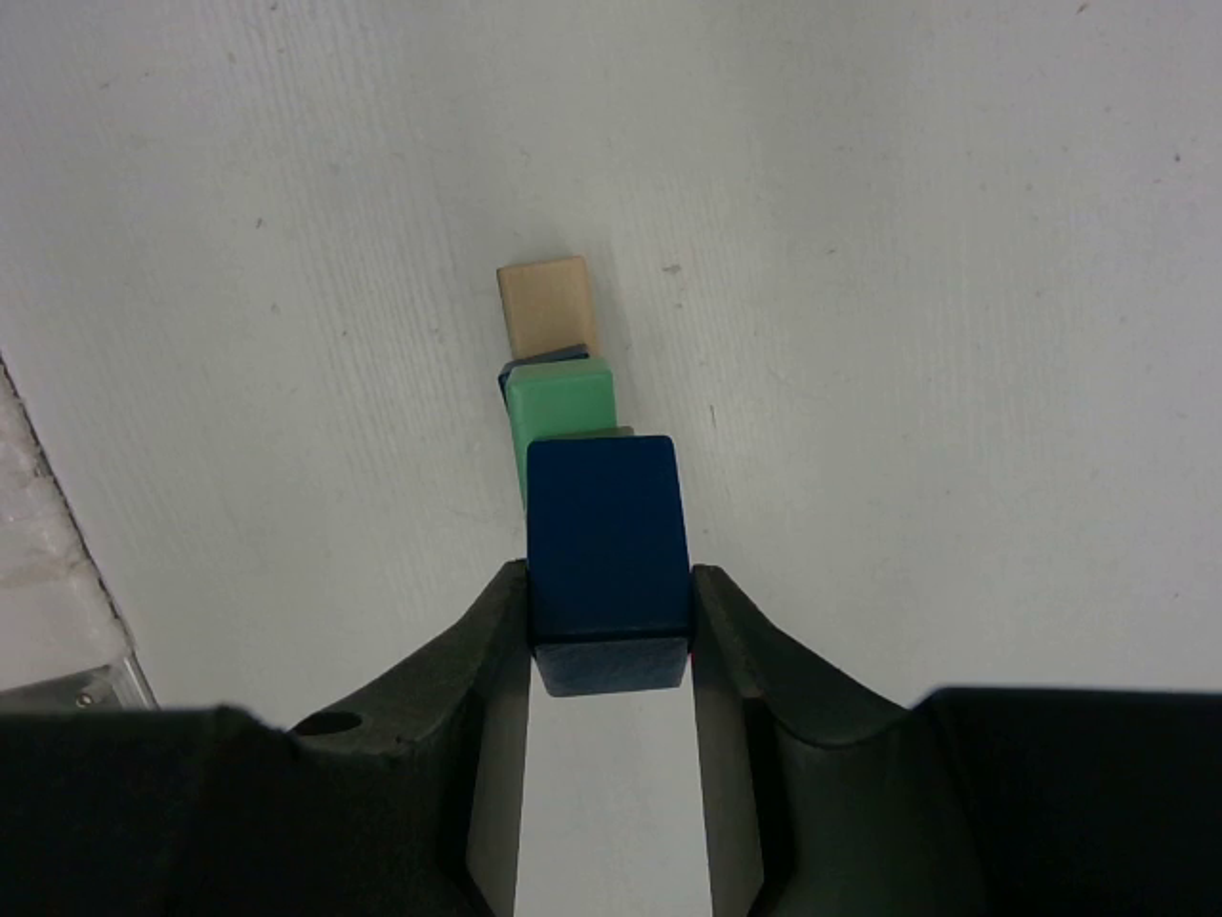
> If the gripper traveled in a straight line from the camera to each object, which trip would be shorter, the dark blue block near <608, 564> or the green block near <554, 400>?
the dark blue block
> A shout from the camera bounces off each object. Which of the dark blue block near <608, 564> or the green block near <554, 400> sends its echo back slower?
the green block
